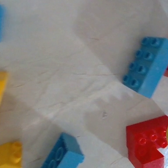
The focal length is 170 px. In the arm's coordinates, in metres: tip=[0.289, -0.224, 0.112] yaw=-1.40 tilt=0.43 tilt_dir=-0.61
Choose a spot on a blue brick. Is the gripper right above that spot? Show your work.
Blue brick: at (62, 152)
Where the gripper would land: (54, 84)
Gap right in the picture: about 0.004 m
Gap up in the picture: about -0.068 m
Picture right, in the arm's axes = (cos(yaw), sin(yaw)) = (cos(-1.40), sin(-1.40)) = (0.170, -0.985)
Picture up, in the arm's axes = (-sin(yaw), cos(yaw)) = (0.985, 0.170)
Move = gap right * picture right + gap up * picture up = 0.004 * (0.170, -0.985) + (-0.068) * (0.985, 0.170) = (-0.066, -0.015) m
Goal = tip + move = (0.289, -0.224) + (-0.066, -0.015) = (0.223, -0.239) m
Distance to move = sqrt((-0.066)^2 + (-0.015)^2) = 0.068 m
Lined up (within 0.02 m)? 0.068 >= 0.02, so no
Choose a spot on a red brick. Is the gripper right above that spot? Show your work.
Red brick: at (146, 142)
Where the gripper would land: (54, 84)
Gap right in the picture: about 0.105 m
Gap up in the picture: about -0.078 m
Picture right, in the arm's axes = (cos(yaw), sin(yaw)) = (cos(-1.40), sin(-1.40)) = (0.170, -0.985)
Picture up, in the arm's axes = (-sin(yaw), cos(yaw)) = (0.985, 0.170)
Move = gap right * picture right + gap up * picture up = 0.105 * (0.170, -0.985) + (-0.078) * (0.985, 0.170) = (-0.059, -0.117) m
Goal = tip + move = (0.289, -0.224) + (-0.059, -0.117) = (0.230, -0.341) m
Distance to move = sqrt((-0.059)^2 + (-0.117)^2) = 0.131 m
Lined up (within 0.02 m)? 0.131 >= 0.02, so no
